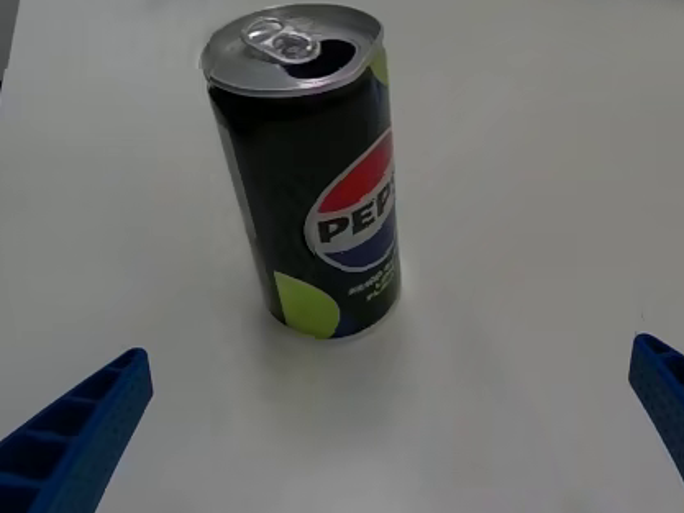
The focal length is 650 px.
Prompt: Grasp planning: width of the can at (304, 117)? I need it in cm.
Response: ~5 cm

